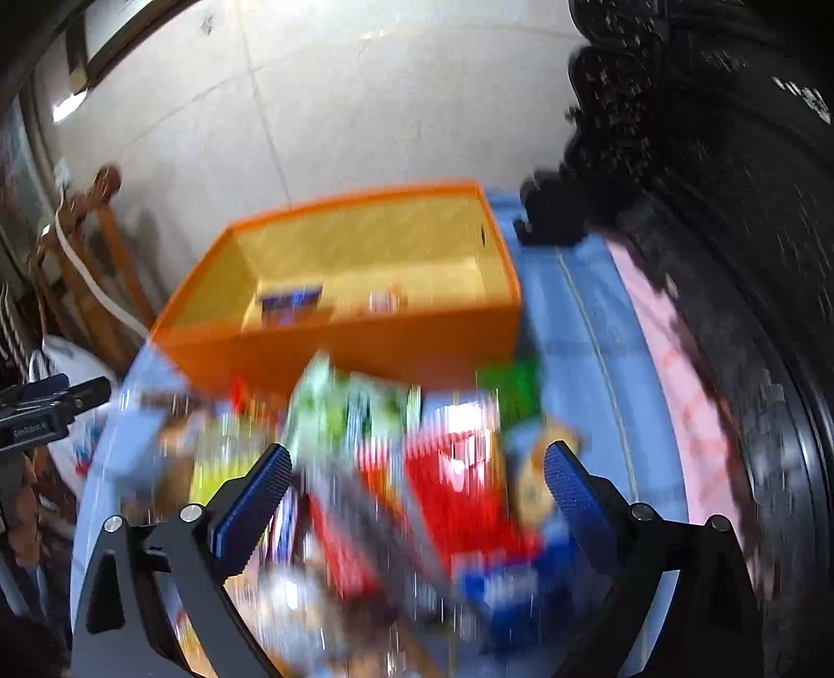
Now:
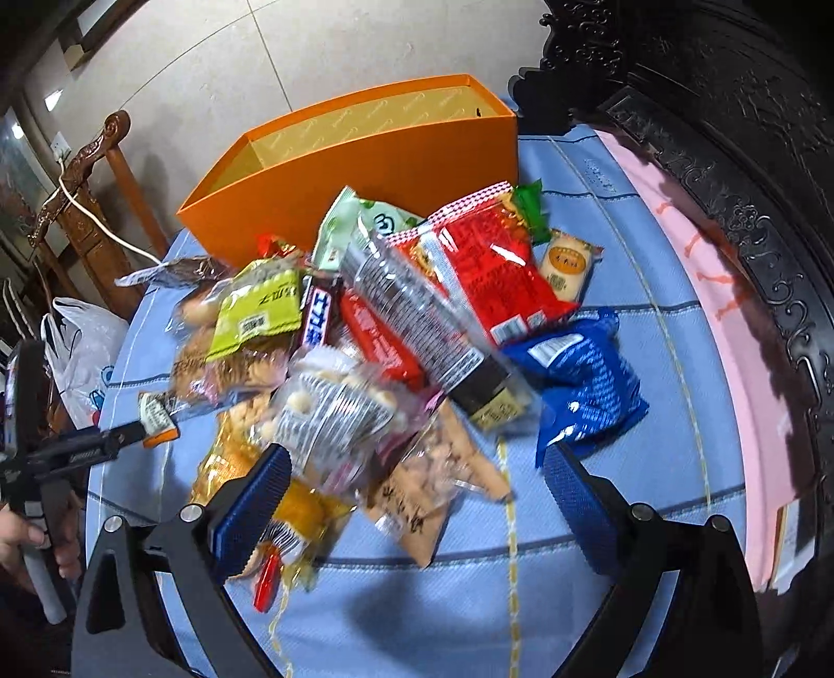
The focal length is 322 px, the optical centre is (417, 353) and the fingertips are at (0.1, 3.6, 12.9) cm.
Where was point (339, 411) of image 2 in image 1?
[302, 640]
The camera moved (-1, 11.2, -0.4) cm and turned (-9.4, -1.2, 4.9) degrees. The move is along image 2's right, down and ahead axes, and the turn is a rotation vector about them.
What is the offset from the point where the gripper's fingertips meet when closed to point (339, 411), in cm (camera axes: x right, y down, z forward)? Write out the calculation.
Same point in image 1: (302, 640)
Lens distortion: too large to triangulate
Depth ≈ 14.1 cm
Right of the camera = (x − centre x) × depth / focal length = (339 − 417) × 14.1 / 322 = -3.4 cm
Down from the camera = (y − centre y) × depth / focal length = (411 − 353) × 14.1 / 322 = 2.5 cm
From the fingertips = (right, down, depth) − fingertips = (-3.4, 2.5, 14.1) − (0.1, 3.6, 12.9) = (-3.5, -1.1, 1.2) cm
Would the fingertips close on that exact spot? maybe
